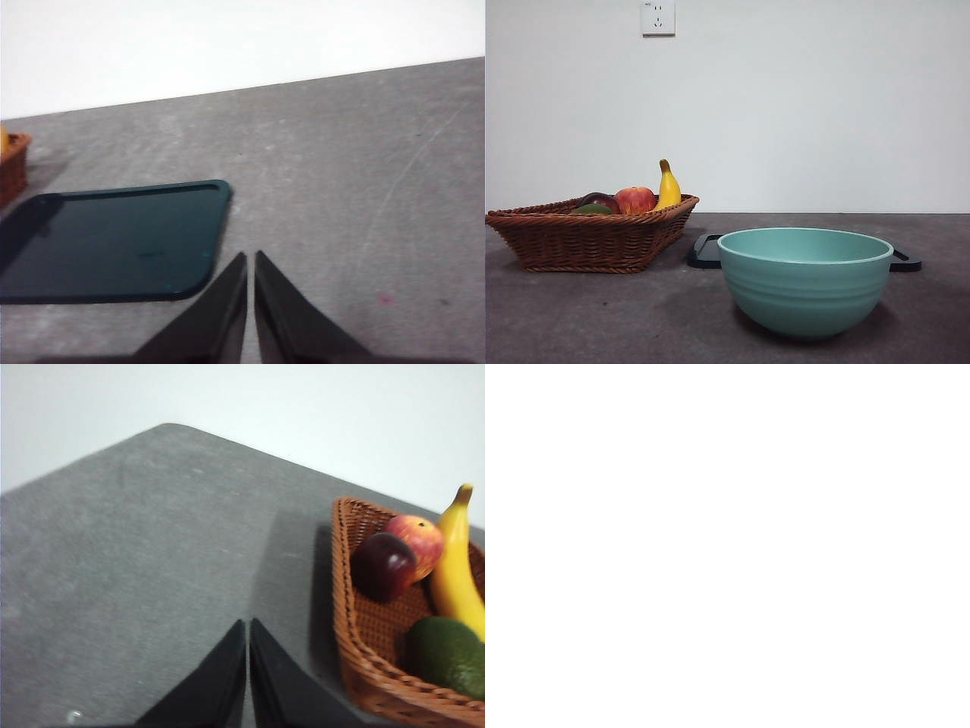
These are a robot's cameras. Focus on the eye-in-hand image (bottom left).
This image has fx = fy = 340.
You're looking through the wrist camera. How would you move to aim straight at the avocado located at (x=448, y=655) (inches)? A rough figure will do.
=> right: 6; down: 3
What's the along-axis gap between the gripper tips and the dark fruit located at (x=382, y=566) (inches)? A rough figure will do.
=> 8
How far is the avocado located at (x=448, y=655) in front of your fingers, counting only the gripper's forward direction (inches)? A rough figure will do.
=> 4
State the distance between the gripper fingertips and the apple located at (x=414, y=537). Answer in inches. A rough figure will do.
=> 12
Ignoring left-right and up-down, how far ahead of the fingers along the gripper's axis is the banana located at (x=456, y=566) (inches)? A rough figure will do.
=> 10
